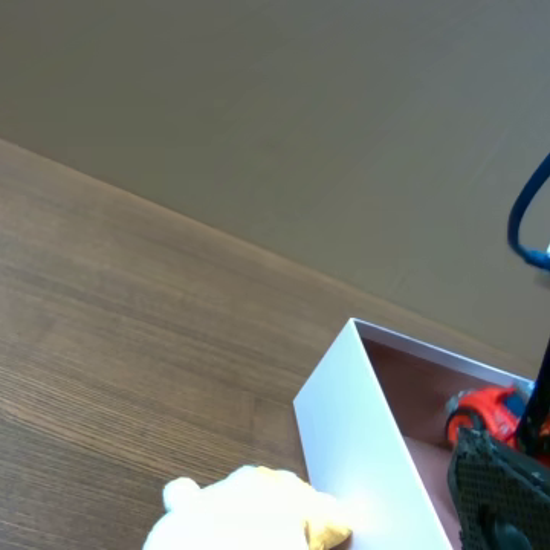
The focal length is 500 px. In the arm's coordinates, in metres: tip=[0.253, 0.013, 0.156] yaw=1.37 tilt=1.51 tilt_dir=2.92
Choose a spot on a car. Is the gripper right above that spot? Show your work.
Car: at (489, 416)
Where the gripper would land: below the picture
Error right in the picture ≈ 0.232 m
Error up in the picture ≈ 0.173 m
Picture right, in the arm's axes = (cos(yaw), sin(yaw)) = (cos(1.37), sin(1.37)) = (0.199, 0.980)
Picture up, in the arm's axes = (-sin(yaw), cos(yaw)) = (-0.980, 0.199)
Move = error right · picture right + error up · picture up = 0.232 · (0.199, 0.980) + 0.173 · (-0.980, 0.199) = (-0.123, 0.262) m
Goal = tip + move = (0.253, 0.013) + (-0.123, 0.262) = (0.130, 0.275) m
Length of the move = √((-0.123)² + 0.262²) = 0.289 m
Lined up (within 0.02 m)? 0.289 ≥ 0.02, so no
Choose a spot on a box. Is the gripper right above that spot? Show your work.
Box: at (352, 413)
Where the gripper would land: below the picture
Error right in the picture ≈ 0.135 m
Error up in the picture ≈ 0.157 m
Picture right, in the arm's axes = (cos(yaw), sin(yaw)) = (cos(1.37), sin(1.37)) = (0.199, 0.980)
Picture up, in the arm's axes = (-sin(yaw), cos(yaw)) = (-0.980, 0.199)
Move = error right · picture right + error up · picture up = 0.135 · (0.199, 0.980) + 0.157 · (-0.980, 0.199) = (-0.127, 0.164) m
Goal = tip + move = (0.253, 0.013) + (-0.127, 0.164) = (0.126, 0.177) m
Length of the move = √((-0.127)² + 0.164²) = 0.207 m
Lined up (within 0.02 m)? 0.207 ≥ 0.02, so no
